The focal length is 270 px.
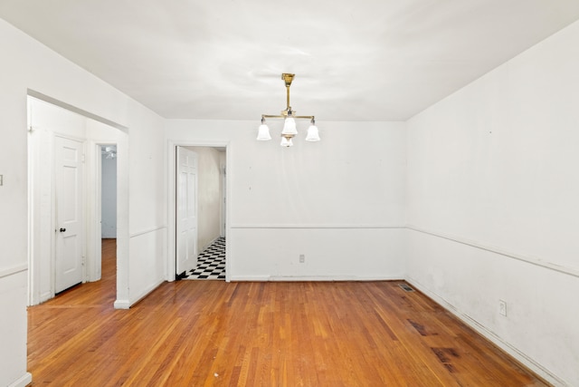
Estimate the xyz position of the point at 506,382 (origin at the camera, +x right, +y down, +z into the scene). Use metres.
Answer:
(1.56, 1.35, 1.96)

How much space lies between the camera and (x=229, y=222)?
13.6 feet

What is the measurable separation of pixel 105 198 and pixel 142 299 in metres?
6.08

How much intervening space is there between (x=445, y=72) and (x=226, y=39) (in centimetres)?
195

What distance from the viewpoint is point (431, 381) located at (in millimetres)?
1969

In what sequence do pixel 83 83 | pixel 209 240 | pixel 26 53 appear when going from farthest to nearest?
pixel 209 240, pixel 83 83, pixel 26 53

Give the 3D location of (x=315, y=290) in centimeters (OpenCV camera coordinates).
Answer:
(36, 135, 379)

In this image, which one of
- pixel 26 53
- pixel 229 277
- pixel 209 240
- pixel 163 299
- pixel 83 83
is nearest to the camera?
pixel 26 53

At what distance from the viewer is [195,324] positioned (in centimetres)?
279

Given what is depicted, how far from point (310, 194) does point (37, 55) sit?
3262mm

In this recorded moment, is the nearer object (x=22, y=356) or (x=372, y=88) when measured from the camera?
(x=22, y=356)

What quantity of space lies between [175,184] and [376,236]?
321 centimetres

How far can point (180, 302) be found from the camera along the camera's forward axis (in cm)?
335

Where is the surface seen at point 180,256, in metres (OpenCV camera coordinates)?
(-1.69, 0.98, 4.22)

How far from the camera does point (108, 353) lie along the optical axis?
230 cm

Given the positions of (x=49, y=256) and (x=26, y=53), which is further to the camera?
(x=49, y=256)

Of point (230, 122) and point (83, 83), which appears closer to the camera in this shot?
point (83, 83)

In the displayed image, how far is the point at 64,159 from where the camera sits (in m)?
3.68

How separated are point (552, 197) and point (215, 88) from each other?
305cm

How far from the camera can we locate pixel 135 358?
7.36ft

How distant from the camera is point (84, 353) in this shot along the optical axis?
7.59ft

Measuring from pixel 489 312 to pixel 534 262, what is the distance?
2.39ft

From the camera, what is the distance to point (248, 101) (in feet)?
10.8
